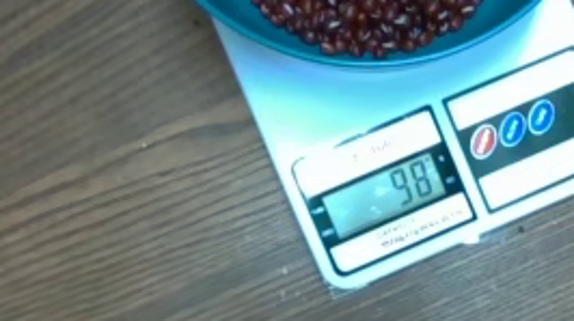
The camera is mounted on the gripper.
Question: depth of the display at pixel (383,190)
Answer: about 31.2 centimeters

Question: Pixel (149,261) is how far from the camera?
Answer: about 33.9 centimeters

Question: Looking at this photo, what's the depth of pixel (484,311)?
Answer: about 31.6 centimeters

Question: Taking depth into account, what's the distance between pixel (167,164) and the display at pixel (383,190)?
Answer: about 10.3 centimeters

Question: What's the depth of pixel (167,164) in this frame?
Answer: about 34.4 centimeters

Question: Estimate how far from the lens pixel (78,315) is.
Answer: about 33.9 centimeters

Question: I want to know how far pixel (320,128) is from the camera.
Answer: about 31.6 centimeters

